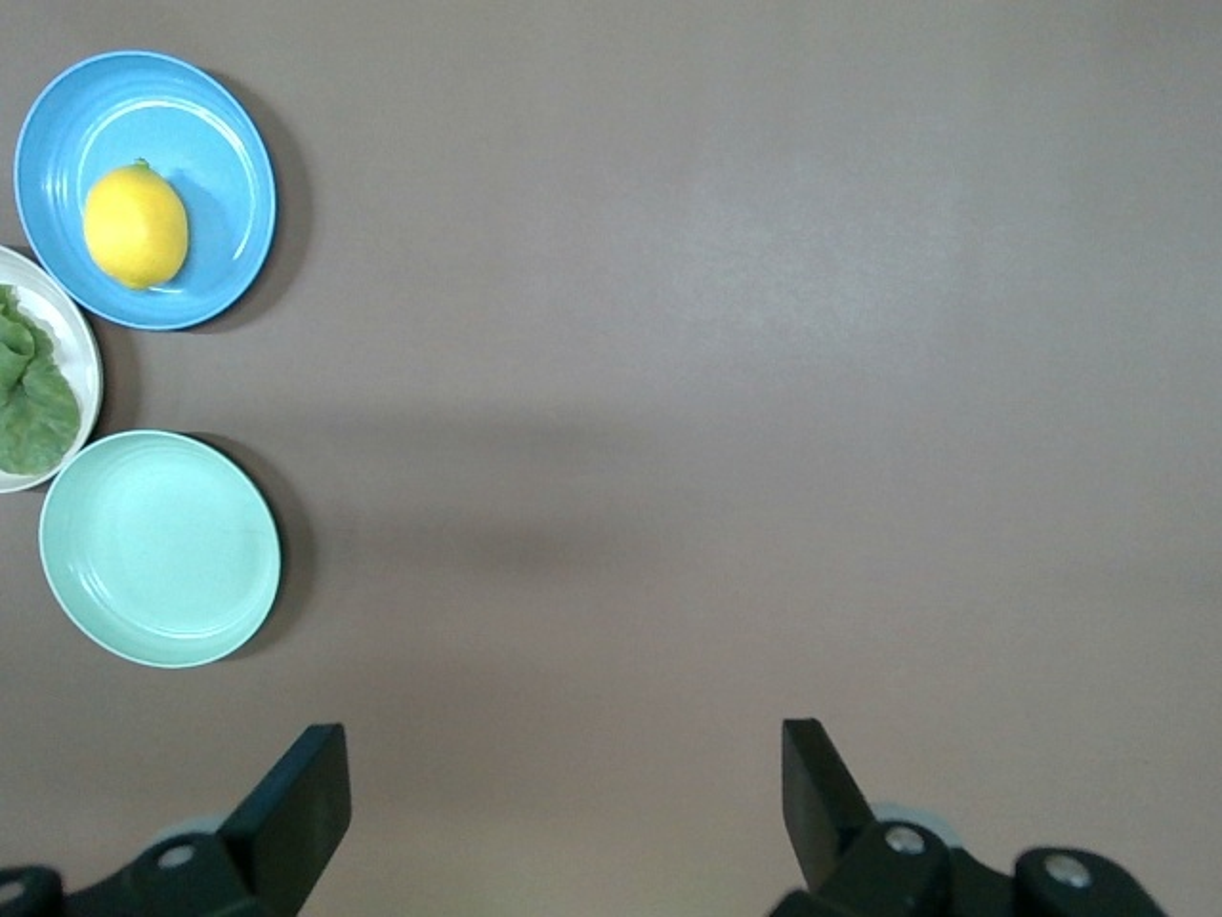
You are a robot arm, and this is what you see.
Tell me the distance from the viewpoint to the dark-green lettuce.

Roughly 57.9 cm.

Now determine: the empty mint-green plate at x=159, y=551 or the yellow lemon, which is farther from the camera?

The empty mint-green plate.

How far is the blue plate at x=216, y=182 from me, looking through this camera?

Roughly 55.9 cm.

